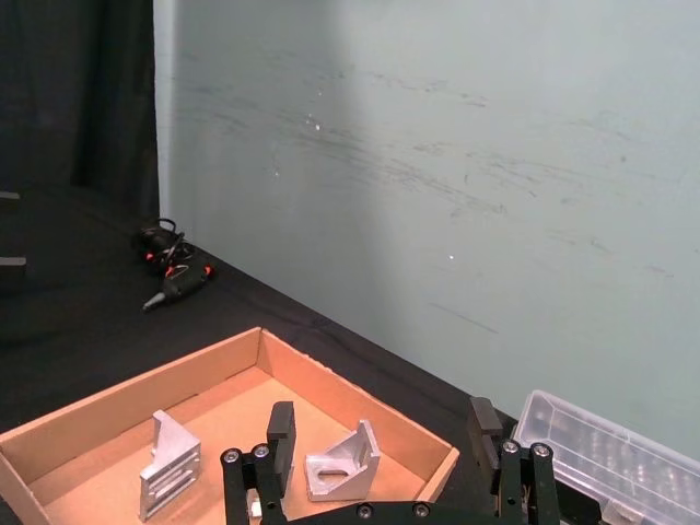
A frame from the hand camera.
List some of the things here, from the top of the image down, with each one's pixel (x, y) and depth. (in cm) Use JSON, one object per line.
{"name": "silver metal bracket", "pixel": [176, 453], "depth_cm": 25.3}
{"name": "brown cardboard box", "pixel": [81, 463], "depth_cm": 27.2}
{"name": "silver metal bracket", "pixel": [348, 469], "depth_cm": 30.3}
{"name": "clear plastic case", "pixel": [634, 478], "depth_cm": 30.1}

